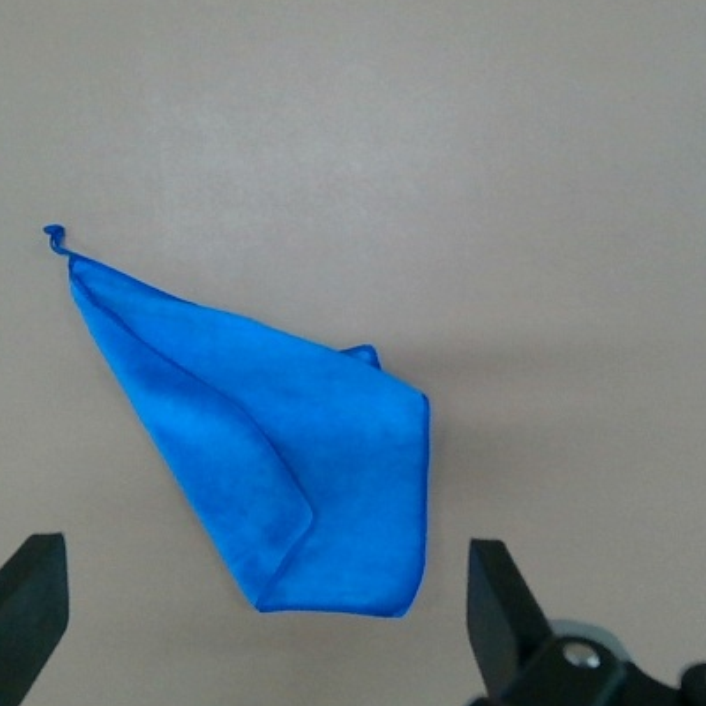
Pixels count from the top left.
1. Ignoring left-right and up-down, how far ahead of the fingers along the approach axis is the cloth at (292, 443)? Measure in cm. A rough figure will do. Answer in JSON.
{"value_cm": 38}
